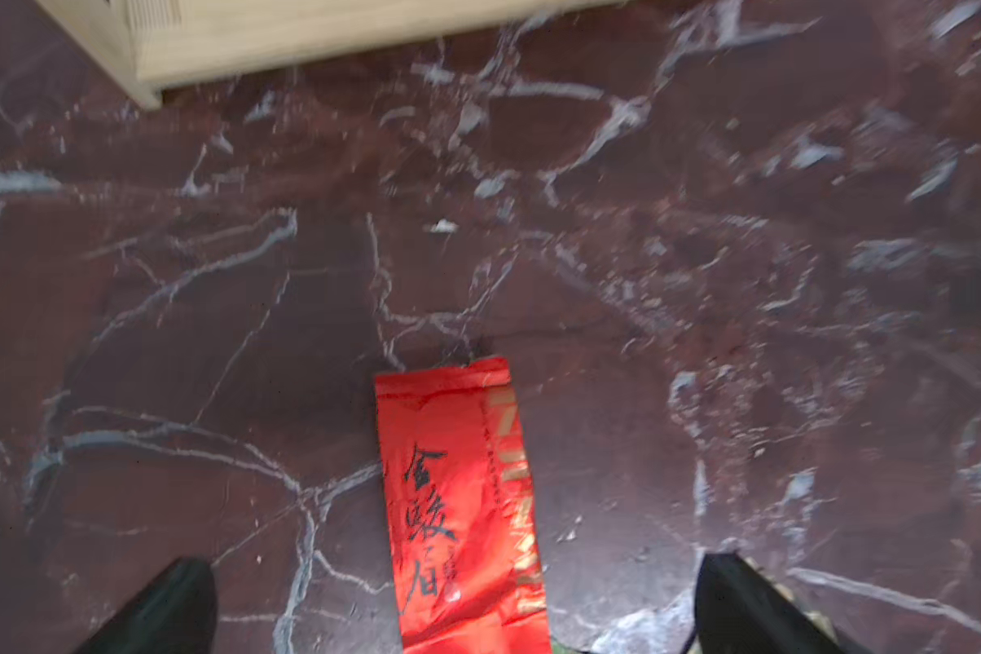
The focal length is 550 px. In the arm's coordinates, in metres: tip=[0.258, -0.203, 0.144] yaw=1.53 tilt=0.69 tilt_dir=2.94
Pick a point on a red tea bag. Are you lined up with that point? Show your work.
Red tea bag: at (457, 469)
Spot straight below the gripper: (415, 479)
Error right in the picture ~ 0.017 m
Error up in the picture ~ 0.004 m
Picture right, in the arm's axes = (cos(yaw), sin(yaw)) = (cos(1.53), sin(1.53)) = (0.041, 0.999)
Picture up, in the arm's axes = (-sin(yaw), cos(yaw)) = (-0.999, 0.041)
Move = error right * picture right + error up * picture up = 0.017 * (0.041, 0.999) + 0.004 * (-0.999, 0.041) = (-0.003, 0.017) m
Target = tip + move = (0.258, -0.203) + (-0.003, 0.017) = (0.255, -0.186) m
Distance to move = sqrt((-0.003)**2 + 0.017**2) = 0.017 m
Lined up (within 0.02 m)? 0.017 < 0.02, so yes
